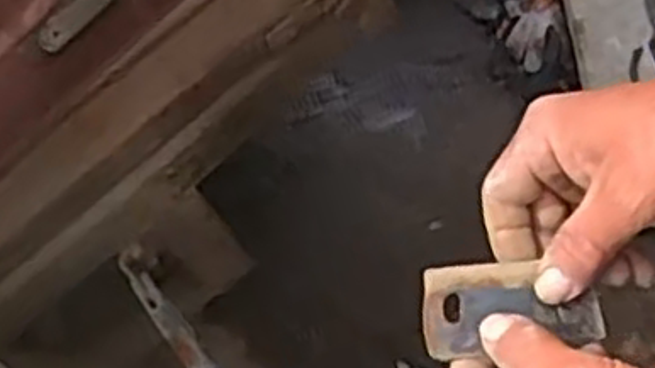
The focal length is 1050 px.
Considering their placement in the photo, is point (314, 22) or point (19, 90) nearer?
point (19, 90)

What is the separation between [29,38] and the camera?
66.3 cm

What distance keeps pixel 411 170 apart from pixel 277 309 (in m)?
0.28

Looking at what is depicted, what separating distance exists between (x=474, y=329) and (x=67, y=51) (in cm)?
34.7

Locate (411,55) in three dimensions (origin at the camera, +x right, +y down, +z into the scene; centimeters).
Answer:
(12.8, -19.5, 158.1)

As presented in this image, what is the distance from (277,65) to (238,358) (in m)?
0.65

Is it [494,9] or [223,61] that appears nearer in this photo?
[223,61]

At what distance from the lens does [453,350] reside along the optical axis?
47.5cm

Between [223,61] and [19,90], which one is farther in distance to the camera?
[223,61]

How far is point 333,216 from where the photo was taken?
1.49m

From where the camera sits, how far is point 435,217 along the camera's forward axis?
150.5 centimetres

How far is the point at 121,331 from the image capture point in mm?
1178

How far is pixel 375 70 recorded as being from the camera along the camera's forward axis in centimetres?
157.7

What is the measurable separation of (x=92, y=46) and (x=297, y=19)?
22.3 cm

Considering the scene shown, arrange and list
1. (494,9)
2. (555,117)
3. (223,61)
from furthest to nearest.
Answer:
(494,9) → (223,61) → (555,117)

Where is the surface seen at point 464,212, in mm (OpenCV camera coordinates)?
(197, 41, 1506)

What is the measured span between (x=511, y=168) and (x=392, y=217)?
101.2cm

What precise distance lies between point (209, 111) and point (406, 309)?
655 millimetres

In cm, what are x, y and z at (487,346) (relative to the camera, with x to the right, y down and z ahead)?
(7.1, 7.2, 46.3)

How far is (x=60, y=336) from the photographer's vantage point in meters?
1.13

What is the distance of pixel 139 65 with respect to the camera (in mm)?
864

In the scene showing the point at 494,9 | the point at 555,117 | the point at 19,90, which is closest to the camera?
the point at 555,117

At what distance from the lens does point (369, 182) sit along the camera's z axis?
151.5 cm
